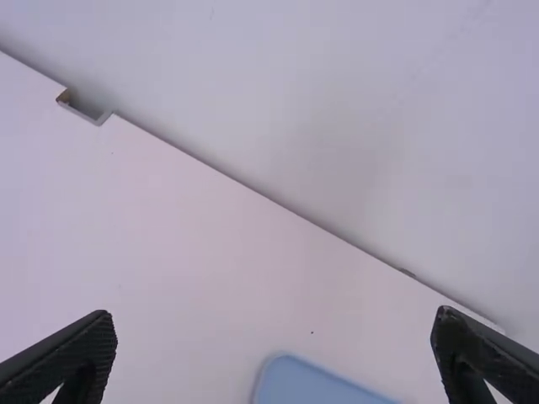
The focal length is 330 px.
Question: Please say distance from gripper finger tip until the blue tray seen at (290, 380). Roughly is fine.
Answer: Distance is 35 cm.

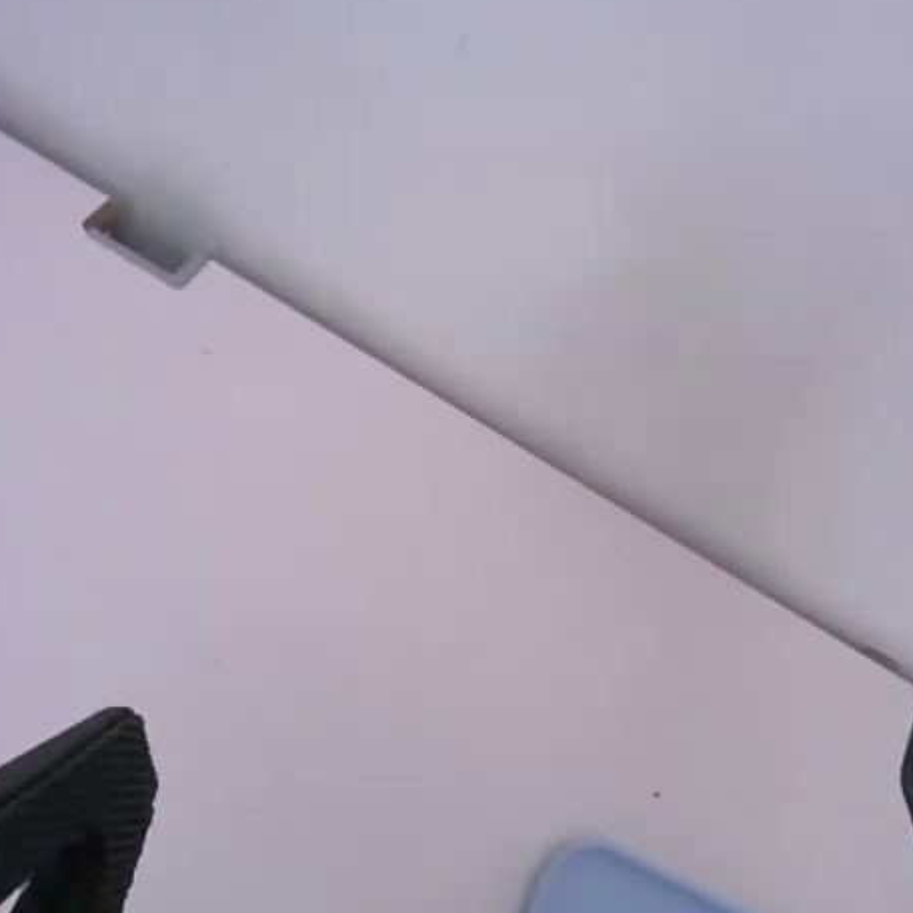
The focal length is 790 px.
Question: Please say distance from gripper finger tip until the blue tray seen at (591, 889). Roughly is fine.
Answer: Distance is 35 cm.

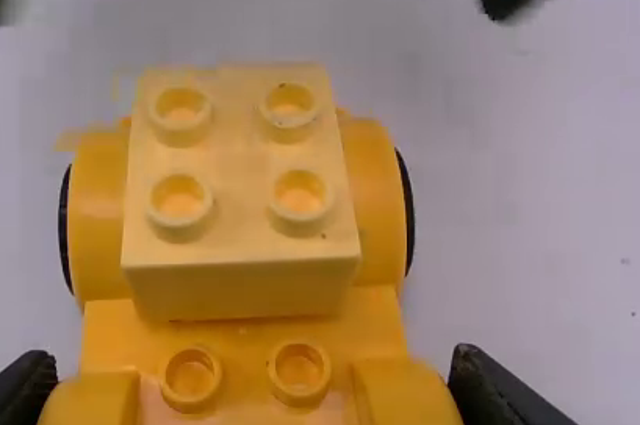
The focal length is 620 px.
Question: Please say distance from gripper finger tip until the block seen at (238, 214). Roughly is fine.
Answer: Distance is 3 cm.

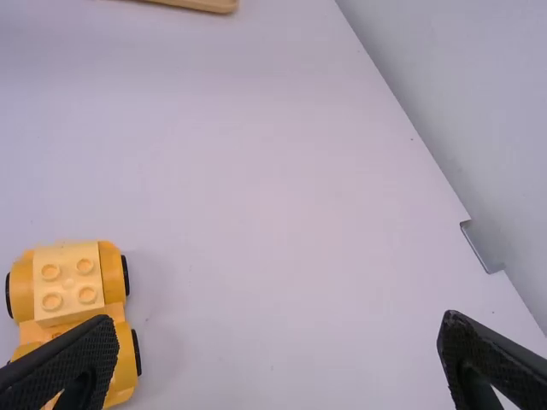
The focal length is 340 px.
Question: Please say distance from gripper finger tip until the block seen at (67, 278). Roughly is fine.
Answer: Distance is 14 cm.

